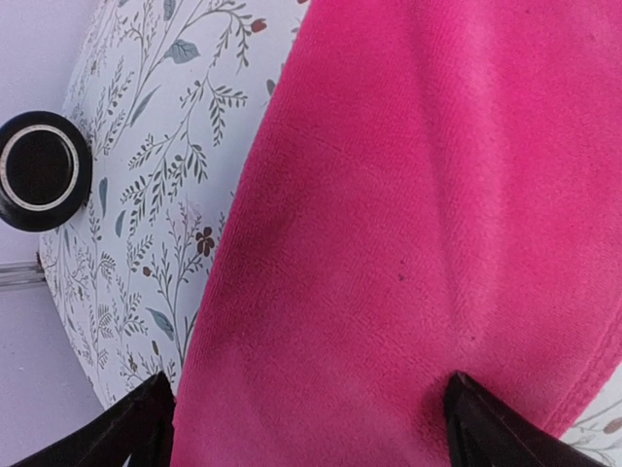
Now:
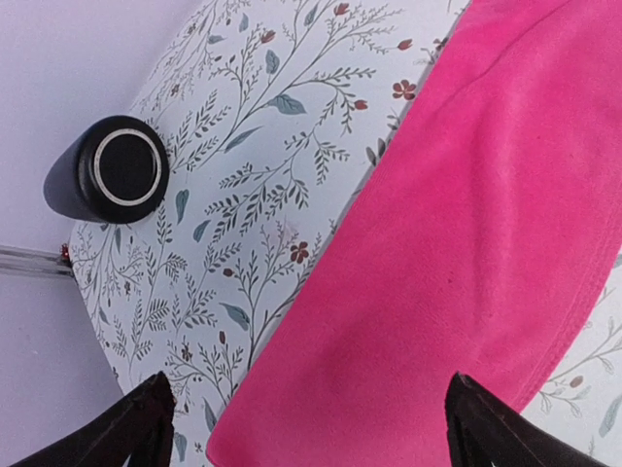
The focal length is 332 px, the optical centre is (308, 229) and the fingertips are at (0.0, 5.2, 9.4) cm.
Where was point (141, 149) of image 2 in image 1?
[50, 144]
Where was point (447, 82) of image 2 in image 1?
out of view
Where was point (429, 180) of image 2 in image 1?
[352, 107]
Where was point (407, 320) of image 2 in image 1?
[340, 340]
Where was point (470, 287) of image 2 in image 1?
[437, 288]
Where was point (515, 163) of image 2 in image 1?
[493, 57]
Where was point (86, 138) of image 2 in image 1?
out of view
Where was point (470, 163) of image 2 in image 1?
[415, 69]
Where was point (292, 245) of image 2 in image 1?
[196, 233]
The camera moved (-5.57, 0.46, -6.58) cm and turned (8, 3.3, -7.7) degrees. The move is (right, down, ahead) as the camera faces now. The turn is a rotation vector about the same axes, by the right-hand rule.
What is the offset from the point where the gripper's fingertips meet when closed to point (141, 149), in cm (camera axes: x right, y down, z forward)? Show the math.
In image 1: (50, 144)
Lens distortion: too large to triangulate
Depth ≈ 26.4 cm
Right of the camera ≈ -14.8 cm
Down from the camera ≈ -7.1 cm
From the fingertips = (right, down, depth) - fingertips = (-14.8, -7.1, 26.4) - (0.0, 5.2, 9.4) = (-14.8, -12.3, 17.0) cm
Between the fingers? no
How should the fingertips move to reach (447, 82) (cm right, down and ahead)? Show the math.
In image 1: out of view, so can't triangulate
Depth ≈ 17.5 cm
Right of the camera ≈ 8.4 cm
Down from the camera ≈ -8.9 cm
From the fingertips = (right, down, depth) - fingertips = (8.4, -8.9, 17.5) - (0.0, 5.2, 9.4) = (8.4, -14.1, 8.1) cm
Between the fingers? no
